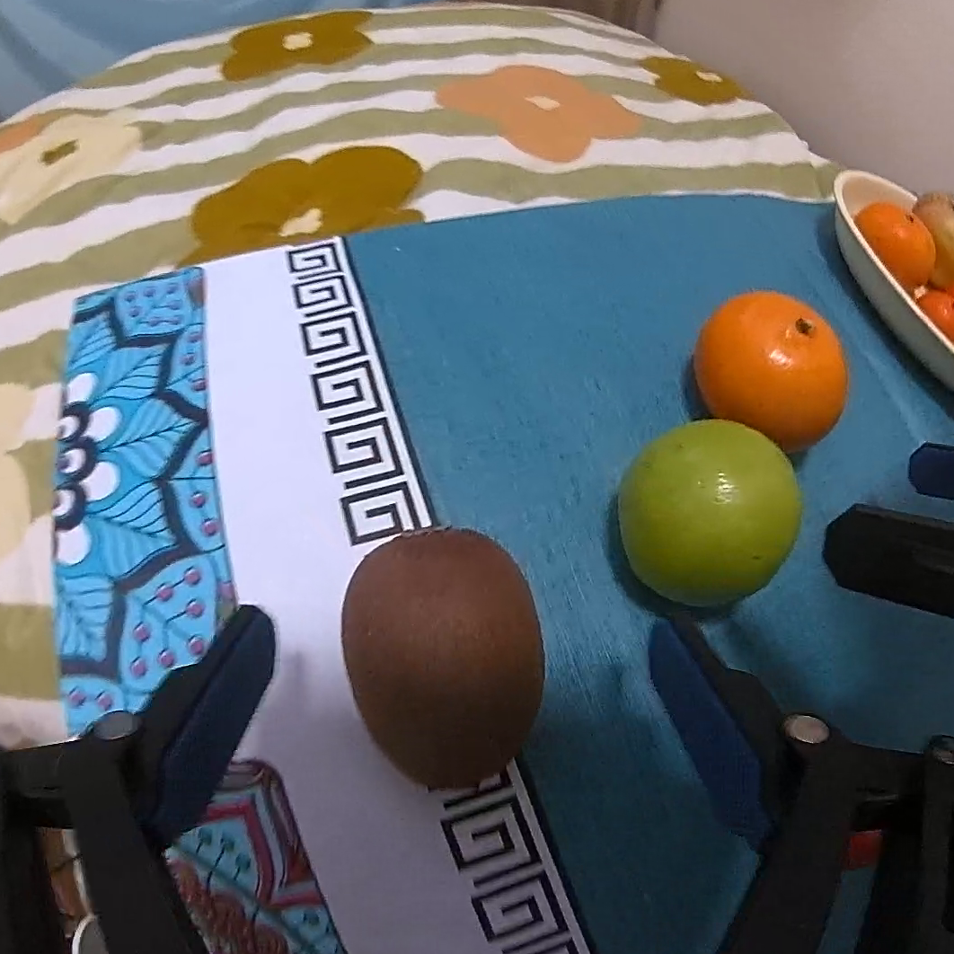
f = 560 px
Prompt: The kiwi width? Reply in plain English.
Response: Maybe 4.6 cm.

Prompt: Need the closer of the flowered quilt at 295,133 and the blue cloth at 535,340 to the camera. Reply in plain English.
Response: Pretty sure it's the blue cloth.

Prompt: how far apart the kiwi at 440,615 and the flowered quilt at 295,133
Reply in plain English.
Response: I get 67.0 cm.

